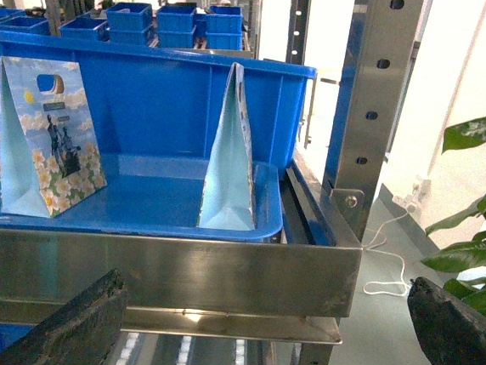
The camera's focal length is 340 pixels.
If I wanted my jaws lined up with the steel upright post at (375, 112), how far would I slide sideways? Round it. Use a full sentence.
The arm's lateral step to align the jaws with the steel upright post at (375, 112) is 13cm right.

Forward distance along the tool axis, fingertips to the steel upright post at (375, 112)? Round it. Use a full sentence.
Along where the gripper points, the separation between its tips and the steel upright post at (375, 112) is 27cm.

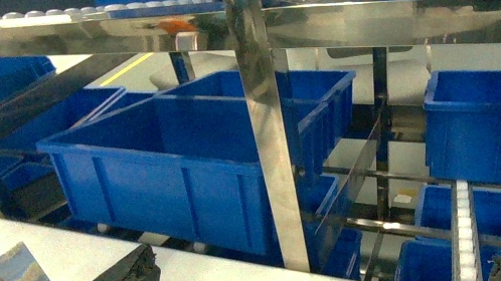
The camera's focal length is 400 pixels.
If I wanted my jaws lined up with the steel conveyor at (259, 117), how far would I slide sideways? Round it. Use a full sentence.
The arm's lateral step to align the jaws with the steel conveyor at (259, 117) is 4cm left.

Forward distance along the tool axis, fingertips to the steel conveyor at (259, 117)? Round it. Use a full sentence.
Along where the gripper points, the separation between its tips and the steel conveyor at (259, 117) is 31cm.

